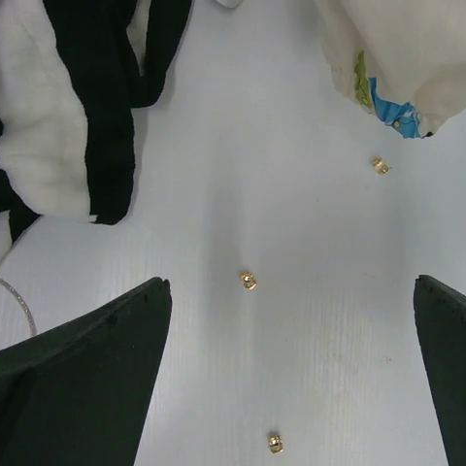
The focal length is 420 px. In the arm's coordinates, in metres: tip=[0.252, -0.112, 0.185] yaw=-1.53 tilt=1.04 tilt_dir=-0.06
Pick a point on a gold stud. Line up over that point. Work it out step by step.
Gold stud: pixel (248, 279)
Going straight down, the gripper lands at: (253, 292)
Error right in the image ≈ -0.005 m
Error up in the image ≈ 0.010 m
Image right, in the arm's axes = (cos(yaw), sin(yaw)) = (cos(-1.53), sin(-1.53)) = (0.041, -0.999)
Image up, in the arm's axes = (-sin(yaw), cos(yaw)) = (0.999, 0.041)
Move = error right · image right + error up · image up = -0.005 · (0.041, -0.999) + 0.010 · (0.999, 0.041) = (0.010, 0.005) m
New position = tip + move = (0.252, -0.112) + (0.010, 0.005) = (0.262, -0.107) m
Length of the move = √(0.010² + 0.005²) = 0.011 m
Lined up already (within 0.02 m)? 0.011 < 0.02, so yes
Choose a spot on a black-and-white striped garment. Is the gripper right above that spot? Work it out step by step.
Black-and-white striped garment: pixel (16, 78)
Going straight down, the gripper lands at: (253, 292)
Error right in the image ≈ -0.156 m
Error up in the image ≈ 0.135 m
Image right, in the arm's axes = (cos(yaw), sin(yaw)) = (cos(-1.53), sin(-1.53)) = (0.041, -0.999)
Image up, in the arm's axes = (-sin(yaw), cos(yaw)) = (0.999, 0.041)
Move = error right · image right + error up · image up = -0.156 · (0.041, -0.999) + 0.135 · (0.999, 0.041) = (0.128, 0.161) m
New position = tip + move = (0.252, -0.112) + (0.128, 0.161) = (0.380, 0.049) m
Length of the move = √(0.128² + 0.161²) = 0.206 m
Lined up (within 0.02 m)? 0.206 ≥ 0.02, so no
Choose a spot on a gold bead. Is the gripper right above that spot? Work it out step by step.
Gold bead: pixel (276, 444)
Going straight down, the gripper lands at: (253, 292)
Error right in the image ≈ 0.016 m
Error up in the image ≈ -0.111 m
Image right, in the arm's axes = (cos(yaw), sin(yaw)) = (cos(-1.53), sin(-1.53)) = (0.041, -0.999)
Image up, in the arm's axes = (-sin(yaw), cos(yaw)) = (0.999, 0.041)
Move = error right · image right + error up · image up = 0.016 · (0.041, -0.999) + (-0.111) · (0.999, 0.041) = (-0.110, -0.021) m
New position = tip + move = (0.252, -0.112) + (-0.110, -0.021) = (0.142, -0.133) m
Length of the move = √((-0.110)² + (-0.021)²) = 0.112 m
Lined up (within 0.02 m)? 0.112 ≥ 0.02, so no
